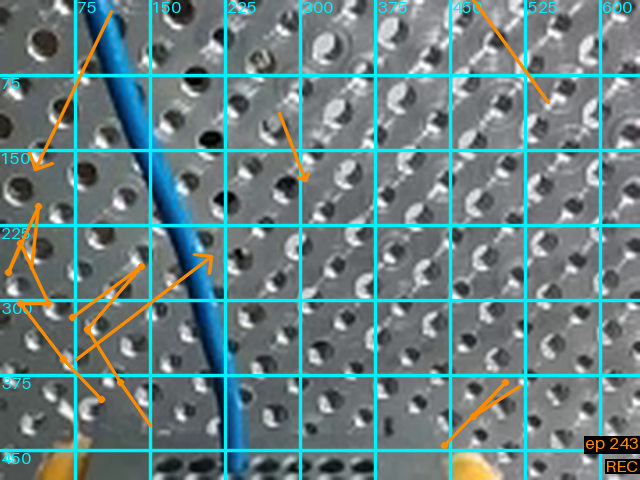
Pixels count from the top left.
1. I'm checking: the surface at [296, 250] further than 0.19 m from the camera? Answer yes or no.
yes
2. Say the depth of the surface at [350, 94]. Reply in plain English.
Approximately 0.324 m.
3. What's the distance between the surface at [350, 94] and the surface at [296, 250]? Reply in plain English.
Looks like 0.053 m.
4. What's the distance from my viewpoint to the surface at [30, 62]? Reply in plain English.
Estimated at 0.303 m.
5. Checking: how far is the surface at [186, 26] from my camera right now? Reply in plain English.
Maybe 0.307 m.
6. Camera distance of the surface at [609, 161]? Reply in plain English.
0.349 m from the camera.
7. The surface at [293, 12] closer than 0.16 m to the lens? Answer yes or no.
no
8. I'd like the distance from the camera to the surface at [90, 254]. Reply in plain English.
About 0.327 m.
